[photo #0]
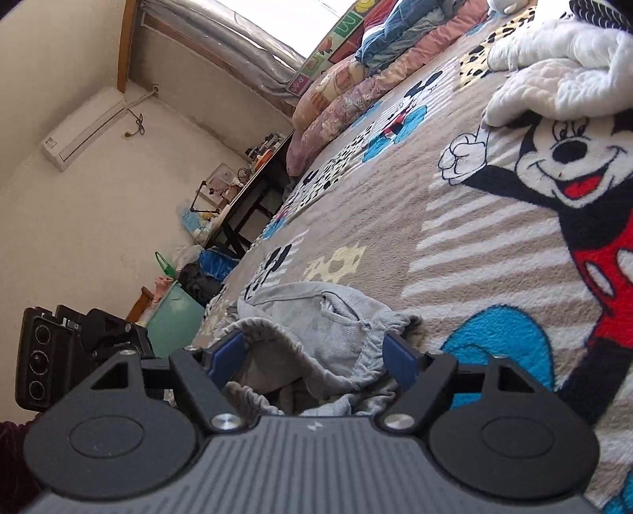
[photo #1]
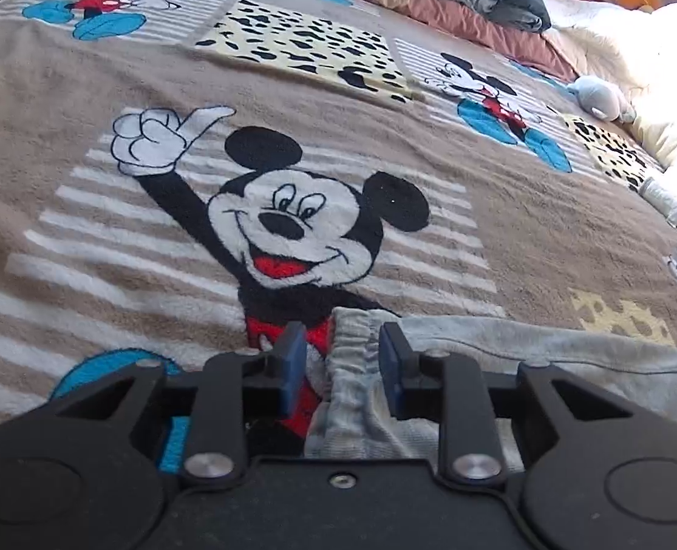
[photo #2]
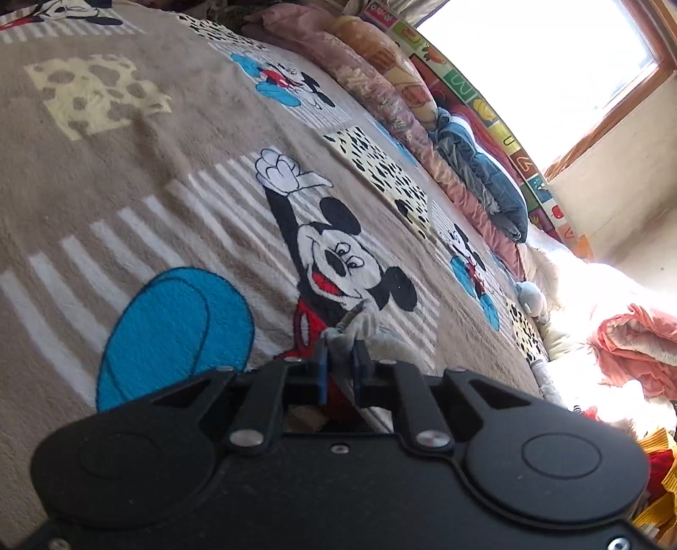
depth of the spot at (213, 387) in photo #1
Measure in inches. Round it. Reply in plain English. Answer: The spot at (213, 387) in photo #1 has a depth from the camera of 3 inches.
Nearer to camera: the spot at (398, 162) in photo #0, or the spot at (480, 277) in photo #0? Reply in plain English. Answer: Depth-wise, of the spot at (398, 162) in photo #0 and the spot at (480, 277) in photo #0, the nearer is the spot at (480, 277) in photo #0.
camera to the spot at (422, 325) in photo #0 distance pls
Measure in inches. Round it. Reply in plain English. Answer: The estimated depth of the spot at (422, 325) in photo #0 from the camera is 7 inches.
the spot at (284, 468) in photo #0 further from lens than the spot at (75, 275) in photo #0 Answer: No
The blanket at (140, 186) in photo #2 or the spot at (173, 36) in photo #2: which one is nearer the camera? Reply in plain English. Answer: Of the spot at (173, 36) in photo #2 and the blanket at (140, 186) in photo #2, the one nearer the lens is the blanket at (140, 186) in photo #2.
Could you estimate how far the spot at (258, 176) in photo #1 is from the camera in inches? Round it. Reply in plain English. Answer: Looking through the camera, the spot at (258, 176) in photo #1 is about 12 inches away.
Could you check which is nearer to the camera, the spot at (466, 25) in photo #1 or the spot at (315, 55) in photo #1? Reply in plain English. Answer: Of the spot at (466, 25) in photo #1 and the spot at (315, 55) in photo #1, nearest the camera position is the spot at (315, 55) in photo #1.
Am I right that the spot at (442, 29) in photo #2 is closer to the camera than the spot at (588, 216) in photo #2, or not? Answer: Yes
